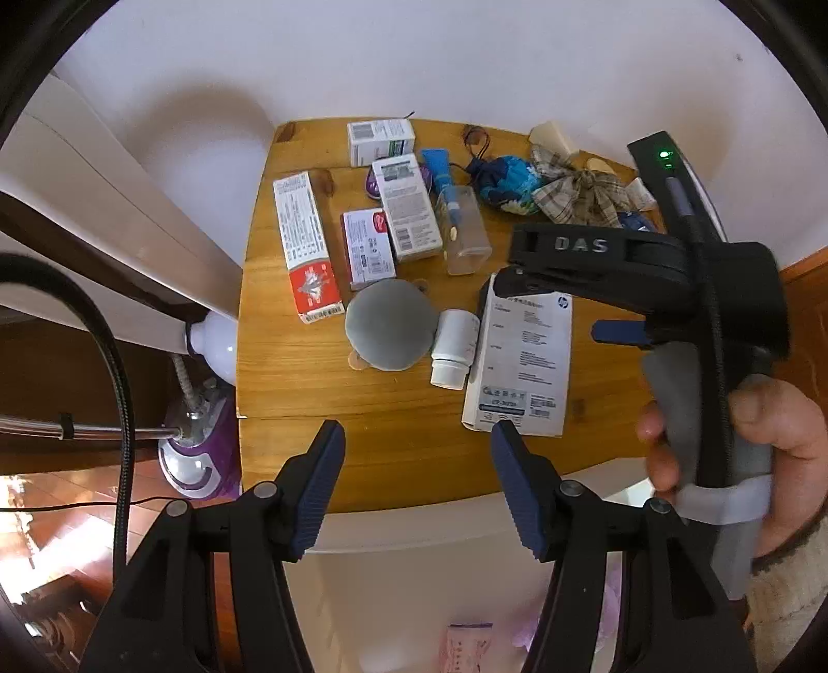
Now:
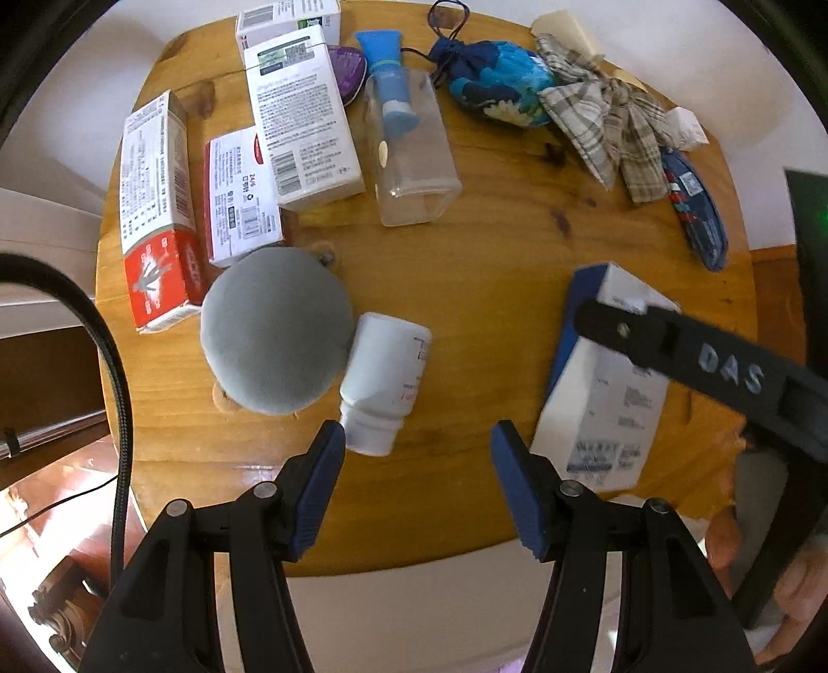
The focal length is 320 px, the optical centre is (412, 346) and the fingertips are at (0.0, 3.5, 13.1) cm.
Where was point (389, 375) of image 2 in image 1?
[460, 339]
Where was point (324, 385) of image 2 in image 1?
[423, 348]
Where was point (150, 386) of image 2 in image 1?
[288, 361]
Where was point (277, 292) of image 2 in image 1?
[399, 298]
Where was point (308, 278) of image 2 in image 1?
[413, 296]
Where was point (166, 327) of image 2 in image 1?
[316, 319]
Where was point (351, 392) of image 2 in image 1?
[438, 350]
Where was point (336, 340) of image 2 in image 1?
[429, 328]
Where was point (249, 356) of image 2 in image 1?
[379, 335]
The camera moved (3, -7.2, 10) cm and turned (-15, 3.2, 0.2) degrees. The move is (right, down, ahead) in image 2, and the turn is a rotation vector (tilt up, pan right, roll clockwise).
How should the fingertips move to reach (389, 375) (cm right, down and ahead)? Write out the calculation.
Match in image 1: (460, 339)
Lens distortion: small
With the camera's turn undone = (460, 339) rotated by (15, -3.2, -0.2) degrees = (443, 253)
Disparity in y = 253 - 375 = -122 px
Pixels from centre = 253 - 346 = -93 px
Depth = (focal length · move down - pixels from centre · move ahead) / disparity = (320 · (-7.2) - (-93) · 10) / (-122) = (-2304 - (-930)) / (-122) = -1374 / (-122) = 11.3 cm
Right of the camera = (x - centre x) · depth / focal length = (389 - 412) · 11.3 / 320 = -0.8 cm
Down from the camera = (y - centre y) · depth / focal length = (375 - 346) · 11.3 / 320 = 1.0 cm
From the fingertips = (right, down, depth) - fingertips = (-0.8, 1.0, 11.3) - (0.0, 3.5, 13.1) = (-0.8, -2.5, -1.8) cm
Would the fingertips close on that exact spot? no
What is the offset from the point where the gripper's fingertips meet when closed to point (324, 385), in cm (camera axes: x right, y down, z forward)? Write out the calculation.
Match in image 1: (423, 348)
Lens distortion: small
With the camera's turn undone = (423, 348) rotated by (15, -3.2, -0.2) degrees = (405, 262)
Disparity in y = 262 - 385 = -123 px
Pixels from centre = 262 - 346 = -84 px
Depth = (focal length · move down - pixels from centre · move ahead) / disparity = (320 · (-7.2) - (-84) · 10) / (-123) = (-2304 - (-840)) / (-123) = -1464 / (-123) = 11.9 cm
Right of the camera = (x - centre x) · depth / focal length = (324 - 412) · 11.9 / 320 = -3.3 cm
Down from the camera = (y - centre y) · depth / focal length = (385 - 346) · 11.9 / 320 = 1.5 cm
From the fingertips = (right, down, depth) - fingertips = (-3.3, 1.5, 11.9) - (0.0, 3.5, 13.1) = (-3.3, -2.0, -1.2) cm
Would the fingertips close on that exact spot? no
